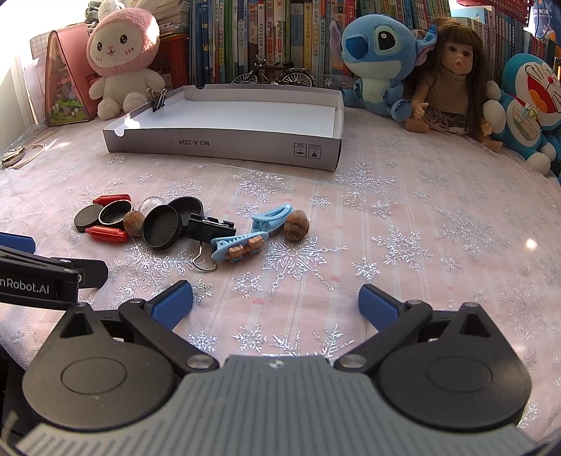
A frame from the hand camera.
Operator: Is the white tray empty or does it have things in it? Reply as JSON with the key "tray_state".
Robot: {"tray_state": "empty"}
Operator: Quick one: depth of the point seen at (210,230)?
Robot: 172 mm
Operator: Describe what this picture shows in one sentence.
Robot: A black gripper reaches over a pale, snowflake-patterned surface with a cluster of small black, red, blue and brown objects, in front of a white tray, with a row of books, plush toys and a doll at the back.
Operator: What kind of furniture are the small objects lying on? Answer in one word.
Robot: Table
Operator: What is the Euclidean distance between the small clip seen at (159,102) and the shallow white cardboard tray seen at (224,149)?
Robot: 225 mm
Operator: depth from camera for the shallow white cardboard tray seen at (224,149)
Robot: 261 mm
